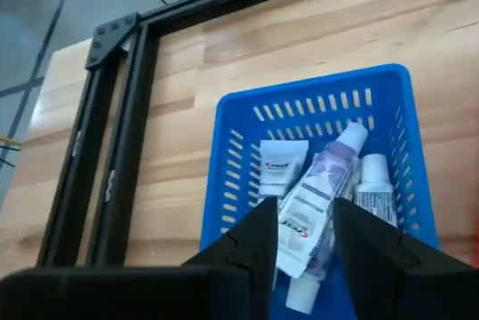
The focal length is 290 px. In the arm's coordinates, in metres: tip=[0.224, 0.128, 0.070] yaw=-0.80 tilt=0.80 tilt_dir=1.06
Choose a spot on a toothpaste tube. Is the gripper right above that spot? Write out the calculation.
Toothpaste tube: pixel (336, 164)
Where the gripper would land: (327, 235)
Gap right in the picture ≈ 0.008 m
Gap up in the picture ≈ 0.043 m
Picture right, in the arm's axes = (cos(yaw), sin(yaw)) = (cos(-0.80), sin(-0.80)) = (0.697, -0.717)
Picture up, in the arm's axes = (-sin(yaw), cos(yaw)) = (0.717, 0.697)
Move = gap right × picture right + gap up × picture up = 0.008 × (0.697, -0.717) + 0.043 × (0.717, 0.697) = (0.036, 0.024) m
New position = tip + move = (0.224, 0.128) + (0.036, 0.024) = (0.260, 0.152) m
Length of the move = √(0.036² + 0.024²) = 0.043 m
Lined up (within 0.02 m)? 0.043 ≥ 0.02, so no
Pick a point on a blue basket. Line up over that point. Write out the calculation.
Blue basket: pixel (315, 98)
Where the gripper would land: (327, 235)
Gap right in the picture ≈ 0.000 m
Gap up in the picture ≈ 0.076 m
Picture right, in the arm's axes = (cos(yaw), sin(yaw)) = (cos(-0.80), sin(-0.80)) = (0.697, -0.717)
Picture up, in the arm's axes = (-sin(yaw), cos(yaw)) = (0.717, 0.697)
Move = gap right × picture right + gap up × picture up = 0.000 × (0.697, -0.717) + 0.076 × (0.717, 0.697) = (0.054, 0.053) m
New position = tip + move = (0.224, 0.128) + (0.054, 0.053) = (0.278, 0.181) m
Length of the move = √(0.054² + 0.053²) = 0.076 m
Lined up before the move (within 0.02 m)? 0.076 ≥ 0.02, so no
